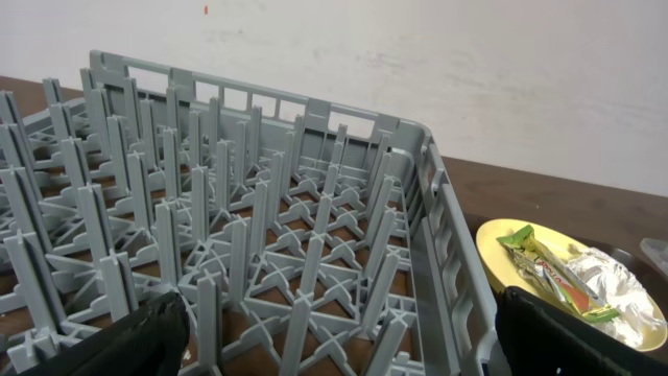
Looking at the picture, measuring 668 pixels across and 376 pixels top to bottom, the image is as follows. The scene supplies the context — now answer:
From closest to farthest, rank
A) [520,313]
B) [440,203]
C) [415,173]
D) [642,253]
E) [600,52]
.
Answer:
[520,313] < [440,203] < [415,173] < [642,253] < [600,52]

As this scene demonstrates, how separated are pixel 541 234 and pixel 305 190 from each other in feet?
0.994

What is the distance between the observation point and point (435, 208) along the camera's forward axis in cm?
32.5

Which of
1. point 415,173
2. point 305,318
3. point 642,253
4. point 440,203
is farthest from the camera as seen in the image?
point 642,253

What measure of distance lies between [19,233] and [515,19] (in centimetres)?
62.9

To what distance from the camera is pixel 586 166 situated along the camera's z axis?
647 mm

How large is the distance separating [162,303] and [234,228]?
0.145 metres

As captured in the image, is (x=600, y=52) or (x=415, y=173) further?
(x=600, y=52)

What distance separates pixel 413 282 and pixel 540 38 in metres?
0.465

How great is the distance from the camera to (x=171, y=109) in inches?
18.38

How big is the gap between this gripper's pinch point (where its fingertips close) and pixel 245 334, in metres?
0.167

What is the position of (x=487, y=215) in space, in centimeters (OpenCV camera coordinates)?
(21.6, 3.9, 48.2)

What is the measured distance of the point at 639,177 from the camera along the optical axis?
0.659m

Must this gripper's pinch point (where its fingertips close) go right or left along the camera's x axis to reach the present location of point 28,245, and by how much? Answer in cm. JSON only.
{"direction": "left", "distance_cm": 17.0}

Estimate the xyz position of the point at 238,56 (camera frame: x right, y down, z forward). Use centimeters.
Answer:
(-15.9, -21.4, 54.9)

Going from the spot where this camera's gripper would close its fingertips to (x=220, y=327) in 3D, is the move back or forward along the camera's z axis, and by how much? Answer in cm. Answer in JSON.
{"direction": "forward", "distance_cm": 11.0}

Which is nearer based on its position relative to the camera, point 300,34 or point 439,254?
point 439,254

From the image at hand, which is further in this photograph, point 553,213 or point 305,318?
point 553,213

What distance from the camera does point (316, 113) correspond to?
458mm

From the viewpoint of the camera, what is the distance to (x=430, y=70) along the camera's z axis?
559 mm

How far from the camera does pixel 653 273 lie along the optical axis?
415mm

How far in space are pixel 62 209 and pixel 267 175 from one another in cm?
20.1

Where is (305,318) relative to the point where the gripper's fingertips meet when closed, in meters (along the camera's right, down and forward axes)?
(-0.016, 0.038, 0.093)

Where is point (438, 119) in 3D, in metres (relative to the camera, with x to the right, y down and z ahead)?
(0.182, -0.122, 0.602)

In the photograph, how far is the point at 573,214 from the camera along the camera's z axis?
1.758 feet

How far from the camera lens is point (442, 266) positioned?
0.884 ft
